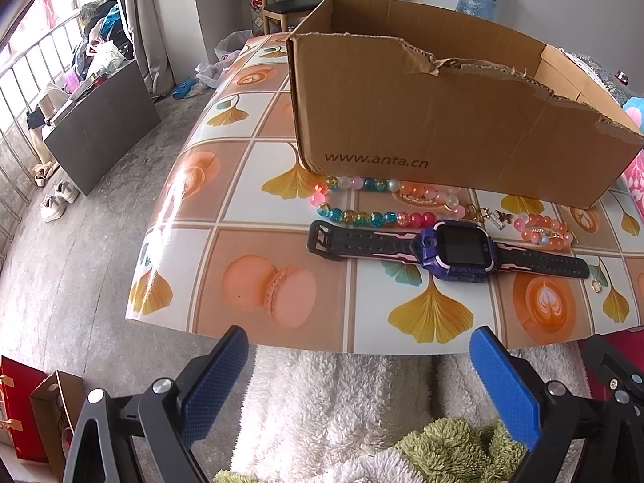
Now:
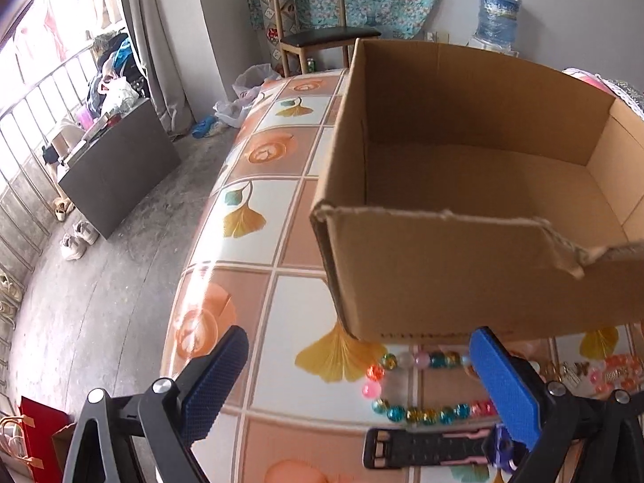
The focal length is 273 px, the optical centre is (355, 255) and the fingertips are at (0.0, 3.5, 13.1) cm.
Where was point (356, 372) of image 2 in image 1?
[307, 192]
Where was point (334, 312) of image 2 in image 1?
[294, 159]
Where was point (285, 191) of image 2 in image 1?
[264, 99]
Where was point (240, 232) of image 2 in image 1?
[228, 121]
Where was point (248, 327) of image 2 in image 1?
[228, 172]
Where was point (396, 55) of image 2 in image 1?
[356, 8]
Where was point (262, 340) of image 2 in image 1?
[237, 179]
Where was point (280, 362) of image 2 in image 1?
[250, 189]
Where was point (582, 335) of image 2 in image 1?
[502, 194]
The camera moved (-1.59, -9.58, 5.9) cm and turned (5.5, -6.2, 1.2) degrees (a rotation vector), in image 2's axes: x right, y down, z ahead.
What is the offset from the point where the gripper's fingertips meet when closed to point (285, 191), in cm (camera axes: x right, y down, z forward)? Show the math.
In image 1: (264, 99)
Lens distortion: too large to triangulate
Depth ≈ 23.5 cm
Right of the camera ≈ -6.3 cm
Down from the camera ≈ -5.7 cm
From the fingertips = (right, down, depth) - fingertips = (-6.3, -5.7, 23.5) - (0.0, 3.5, 13.1) = (-6.3, -9.2, 10.4) cm
Between the fingers? no
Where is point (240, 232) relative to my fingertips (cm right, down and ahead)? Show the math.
In image 1: (228, 121)
Lens distortion: too large to triangulate
Depth ≈ 21.0 cm
Right of the camera ≈ -9.4 cm
Down from the camera ≈ -1.9 cm
From the fingertips = (right, down, depth) - fingertips = (-9.4, -1.9, 21.0) - (0.0, 3.5, 13.1) = (-9.4, -5.4, 7.9) cm
Between the fingers? no
